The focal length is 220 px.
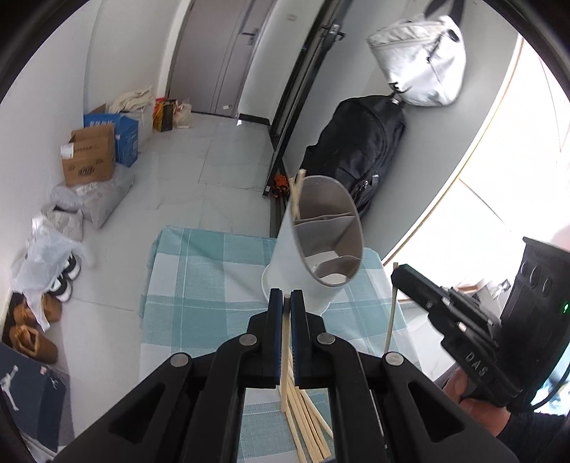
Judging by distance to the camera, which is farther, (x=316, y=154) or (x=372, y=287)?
(x=316, y=154)

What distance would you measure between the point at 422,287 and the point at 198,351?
250 mm

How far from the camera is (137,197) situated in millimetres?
907

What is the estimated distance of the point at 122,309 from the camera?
0.565 m

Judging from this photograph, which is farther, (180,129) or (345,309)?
(180,129)

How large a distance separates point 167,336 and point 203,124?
2.054 meters

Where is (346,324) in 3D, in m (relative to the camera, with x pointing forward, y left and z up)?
(0.334, -0.101, -0.134)

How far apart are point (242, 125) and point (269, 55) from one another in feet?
2.758

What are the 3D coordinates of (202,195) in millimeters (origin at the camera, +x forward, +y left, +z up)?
(1083, 428, 251)

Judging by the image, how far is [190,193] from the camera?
1062mm

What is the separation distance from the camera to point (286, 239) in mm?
242

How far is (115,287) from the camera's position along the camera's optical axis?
599 millimetres

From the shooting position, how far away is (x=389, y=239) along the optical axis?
0.540 m

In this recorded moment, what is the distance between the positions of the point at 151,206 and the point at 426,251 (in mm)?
1135

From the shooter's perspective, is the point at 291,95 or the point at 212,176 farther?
the point at 291,95

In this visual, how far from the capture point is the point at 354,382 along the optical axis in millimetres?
55

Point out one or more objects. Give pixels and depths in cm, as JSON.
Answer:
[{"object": "checked counter", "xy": [200, 285], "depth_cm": 29.8}, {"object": "divided grey holder", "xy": [321, 246], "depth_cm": 30.1}]

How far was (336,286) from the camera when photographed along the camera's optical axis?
9.79 inches
